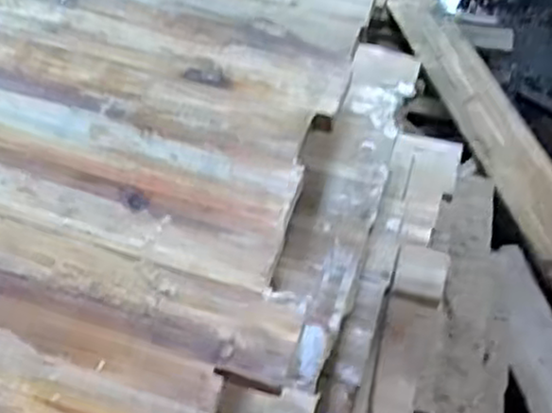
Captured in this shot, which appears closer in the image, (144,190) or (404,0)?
(144,190)

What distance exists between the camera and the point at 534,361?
4.027ft

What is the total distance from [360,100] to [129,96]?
0.212 m

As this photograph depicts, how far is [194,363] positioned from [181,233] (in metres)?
0.086

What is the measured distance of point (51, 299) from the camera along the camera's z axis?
0.415 m

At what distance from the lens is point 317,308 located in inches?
19.87

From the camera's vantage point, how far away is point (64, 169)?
46.7 centimetres

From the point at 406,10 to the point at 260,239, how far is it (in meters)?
1.352

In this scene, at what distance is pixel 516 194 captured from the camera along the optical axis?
139.4cm

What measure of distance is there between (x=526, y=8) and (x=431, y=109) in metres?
0.472

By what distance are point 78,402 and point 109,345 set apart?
35 millimetres

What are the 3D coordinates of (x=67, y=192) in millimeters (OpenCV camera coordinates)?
(-133, -9, 457)

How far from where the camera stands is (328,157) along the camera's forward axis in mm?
587

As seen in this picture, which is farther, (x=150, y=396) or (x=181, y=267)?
(x=181, y=267)

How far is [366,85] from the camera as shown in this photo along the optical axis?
0.636 metres

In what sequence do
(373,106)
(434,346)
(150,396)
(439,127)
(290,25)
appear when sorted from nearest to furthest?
(150,396)
(290,25)
(373,106)
(434,346)
(439,127)

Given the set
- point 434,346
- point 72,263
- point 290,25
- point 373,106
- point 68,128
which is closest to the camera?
point 72,263

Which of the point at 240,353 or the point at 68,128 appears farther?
the point at 68,128

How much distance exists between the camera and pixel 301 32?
54.3cm

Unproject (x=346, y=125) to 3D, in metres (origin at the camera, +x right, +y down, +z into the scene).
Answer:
(0.057, -0.067, 0.610)

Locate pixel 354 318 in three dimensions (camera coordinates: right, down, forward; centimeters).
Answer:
(6.6, 9.5, 62.6)

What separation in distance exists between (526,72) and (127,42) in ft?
4.397

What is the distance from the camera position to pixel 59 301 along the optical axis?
16.27 inches
